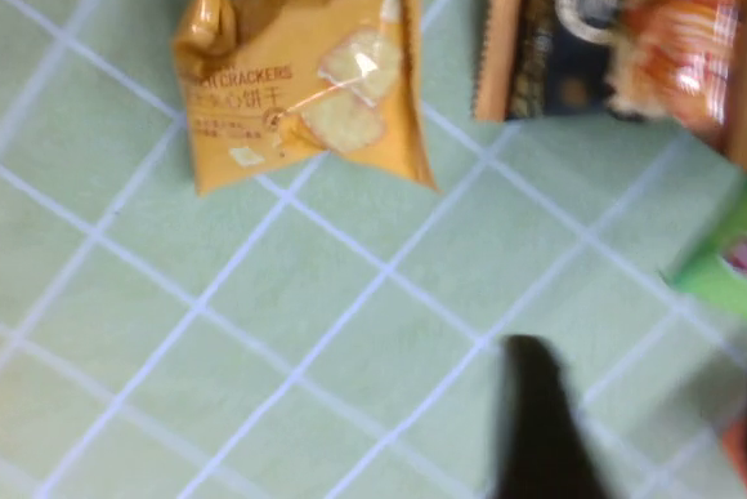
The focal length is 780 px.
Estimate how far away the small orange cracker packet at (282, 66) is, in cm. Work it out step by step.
True size ~ 6.8 cm
Endpoints: (177, 72), (419, 59)
Apparent size = sqrt((419 - 177)**2 + (72 - 59)**2) = 242 px
Depth = focal length * true size / apparent size = 780 * 6.8 / 242 = 21.9 cm
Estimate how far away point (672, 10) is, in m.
0.19
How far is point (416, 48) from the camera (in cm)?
21.8
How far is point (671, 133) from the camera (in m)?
0.23
